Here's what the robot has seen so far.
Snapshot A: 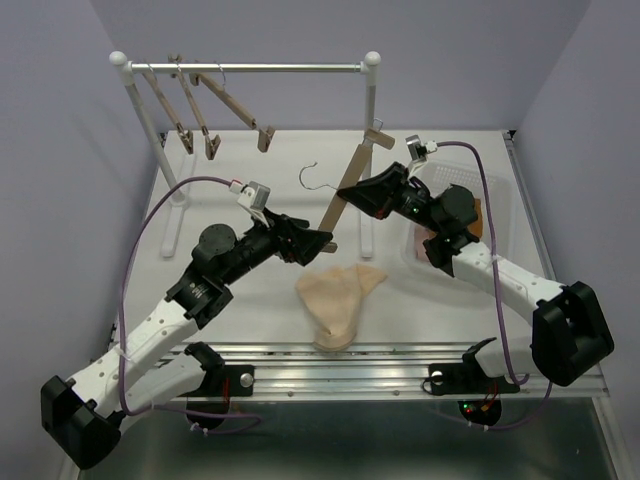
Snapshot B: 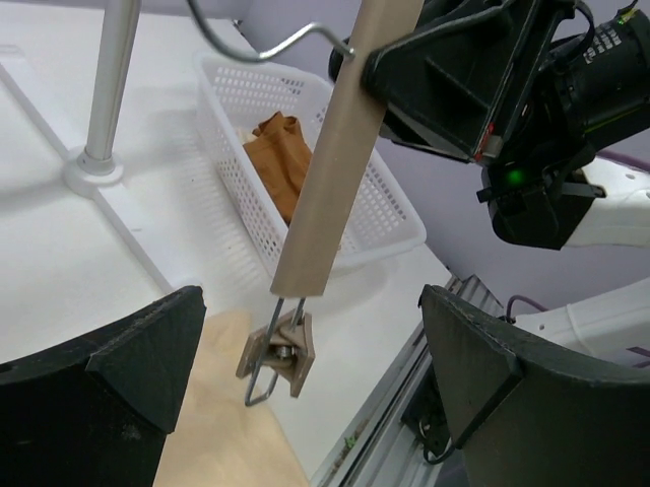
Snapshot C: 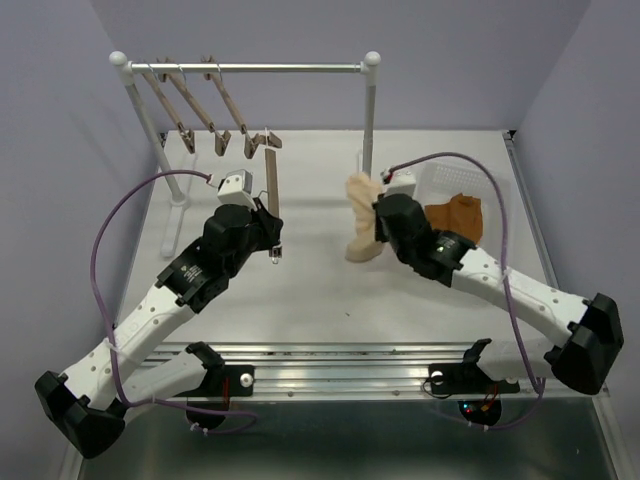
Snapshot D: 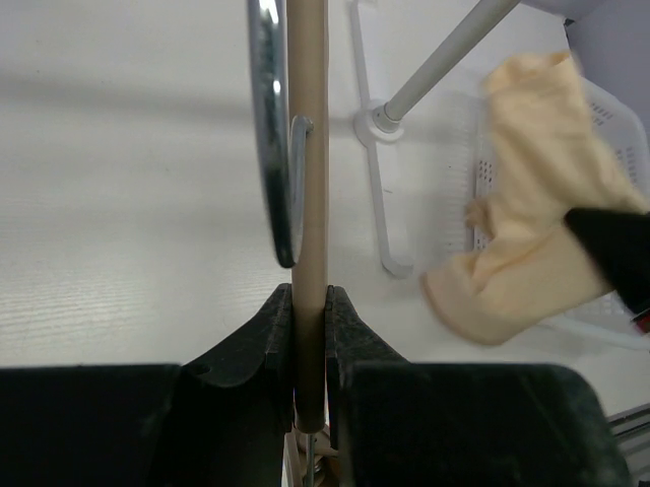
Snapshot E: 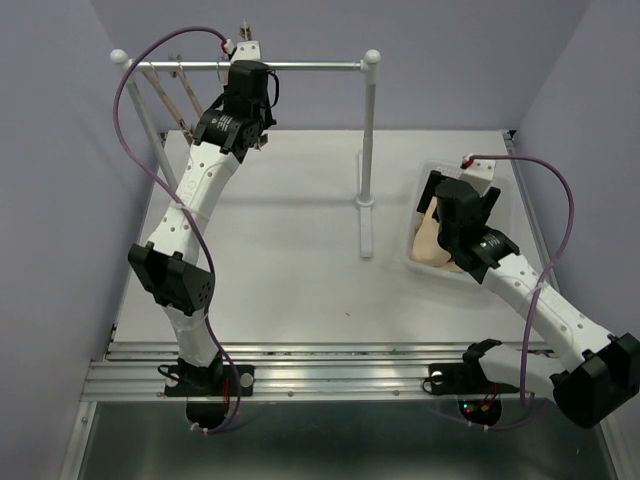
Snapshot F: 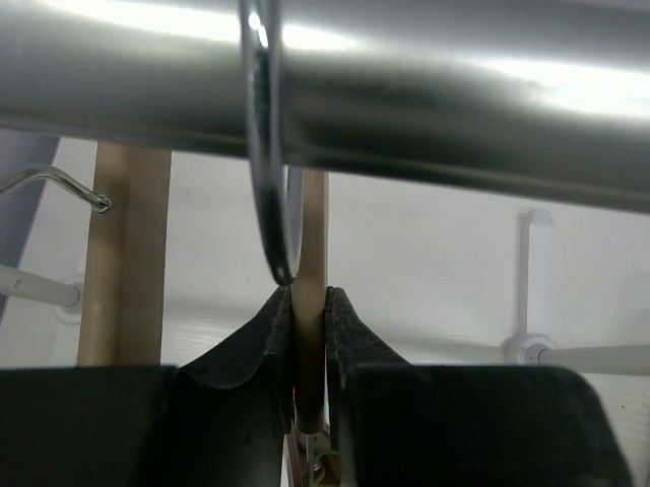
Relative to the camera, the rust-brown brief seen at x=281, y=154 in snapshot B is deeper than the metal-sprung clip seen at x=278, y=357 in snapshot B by 39.8 centimeters.
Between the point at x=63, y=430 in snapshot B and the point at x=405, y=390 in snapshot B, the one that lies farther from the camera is the point at x=405, y=390 in snapshot B.
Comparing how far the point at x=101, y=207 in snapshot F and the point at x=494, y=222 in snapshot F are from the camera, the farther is the point at x=494, y=222 in snapshot F.
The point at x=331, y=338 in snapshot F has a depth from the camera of 9.4 centimeters.
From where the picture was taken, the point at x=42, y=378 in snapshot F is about 3.4 centimeters away.
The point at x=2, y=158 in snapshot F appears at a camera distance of 47.1 centimeters.
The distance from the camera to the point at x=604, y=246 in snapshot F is 51.3 centimeters.
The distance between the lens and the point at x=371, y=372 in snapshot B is 53.0 centimeters.
